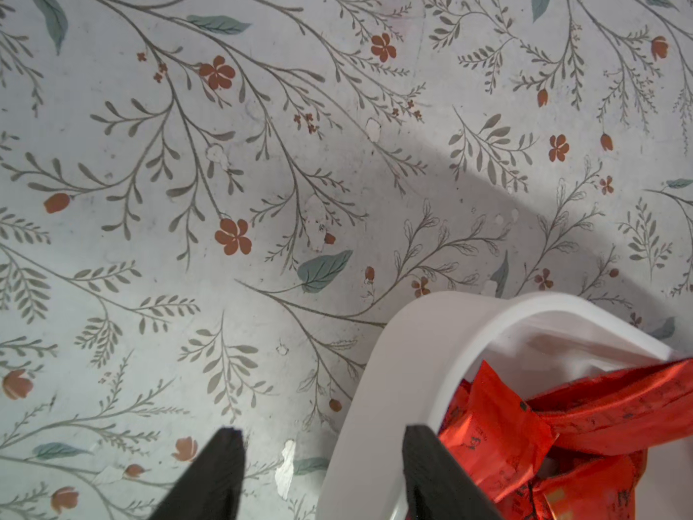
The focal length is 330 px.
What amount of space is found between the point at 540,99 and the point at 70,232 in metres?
0.266

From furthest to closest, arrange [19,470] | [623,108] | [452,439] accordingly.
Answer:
[623,108] > [19,470] > [452,439]

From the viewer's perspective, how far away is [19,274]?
143mm

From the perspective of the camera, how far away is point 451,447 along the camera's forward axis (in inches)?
4.85

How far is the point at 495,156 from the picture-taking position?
7.98 inches

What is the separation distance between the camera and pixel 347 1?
0.574ft

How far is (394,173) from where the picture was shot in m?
0.186

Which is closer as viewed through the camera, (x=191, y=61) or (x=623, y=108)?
(x=191, y=61)

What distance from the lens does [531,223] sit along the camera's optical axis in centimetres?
21.2

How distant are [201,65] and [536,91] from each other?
0.194 meters

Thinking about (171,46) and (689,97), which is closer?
(171,46)

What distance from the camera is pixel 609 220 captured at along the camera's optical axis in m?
0.228

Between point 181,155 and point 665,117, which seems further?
point 665,117

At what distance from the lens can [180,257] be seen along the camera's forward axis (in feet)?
0.527

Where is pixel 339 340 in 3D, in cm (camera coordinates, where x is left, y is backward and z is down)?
(0.5, -18.3, 4.2)

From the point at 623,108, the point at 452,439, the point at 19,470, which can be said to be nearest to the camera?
the point at 452,439

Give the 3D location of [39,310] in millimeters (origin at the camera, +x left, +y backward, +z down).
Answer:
(141, -146, 22)

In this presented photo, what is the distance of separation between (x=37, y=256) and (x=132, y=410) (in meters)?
0.080

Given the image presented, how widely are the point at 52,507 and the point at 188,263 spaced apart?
12.5cm

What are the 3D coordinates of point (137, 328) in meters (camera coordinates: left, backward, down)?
(0.101, -0.157, 0.031)

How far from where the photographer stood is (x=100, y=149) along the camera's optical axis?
14.9cm

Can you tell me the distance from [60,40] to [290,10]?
0.106 metres

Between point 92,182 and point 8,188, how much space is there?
0.033 meters
